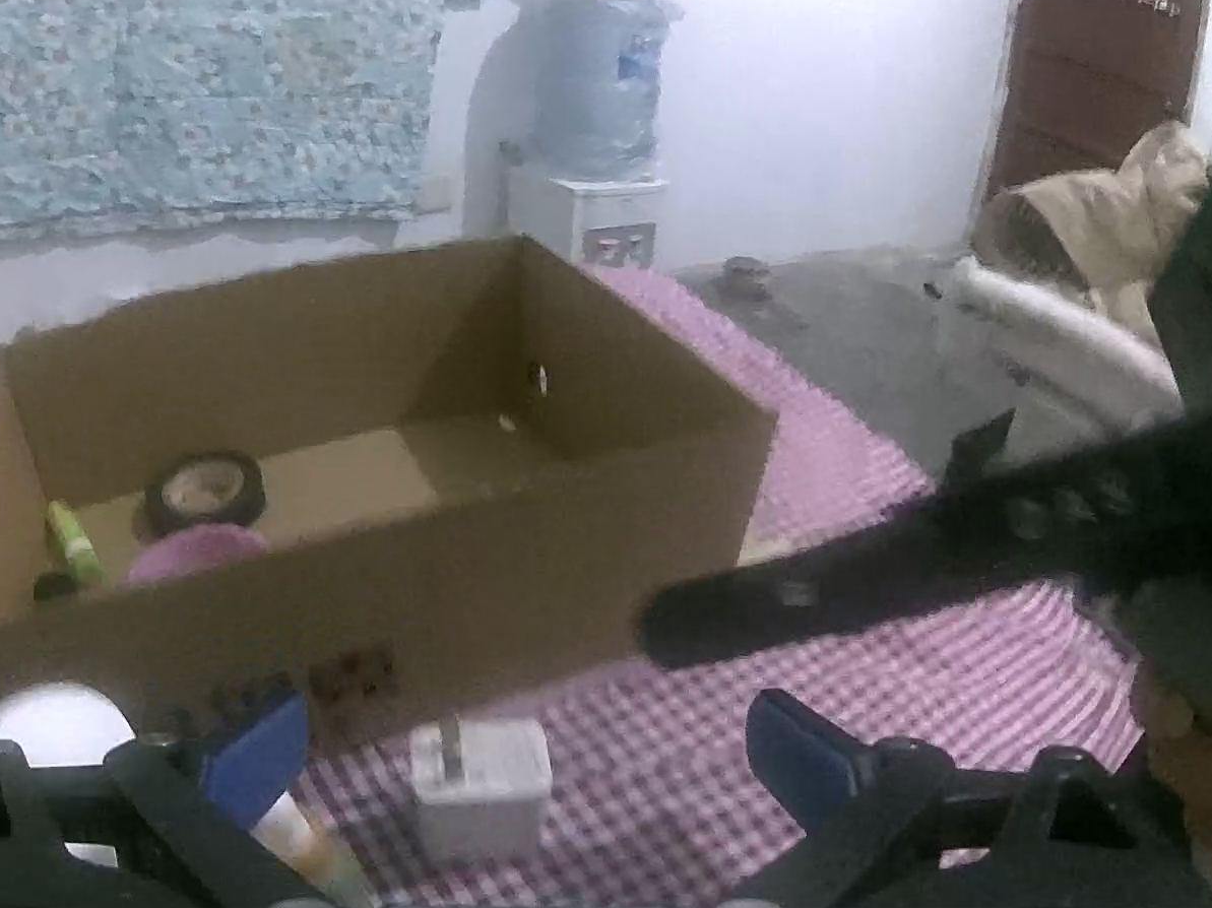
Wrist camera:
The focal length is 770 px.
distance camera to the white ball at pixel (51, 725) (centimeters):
16.4
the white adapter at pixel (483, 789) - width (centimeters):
4.5
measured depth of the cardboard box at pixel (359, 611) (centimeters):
24.5
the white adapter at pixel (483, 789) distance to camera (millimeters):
238
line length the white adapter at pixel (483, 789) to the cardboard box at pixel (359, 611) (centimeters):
7.1
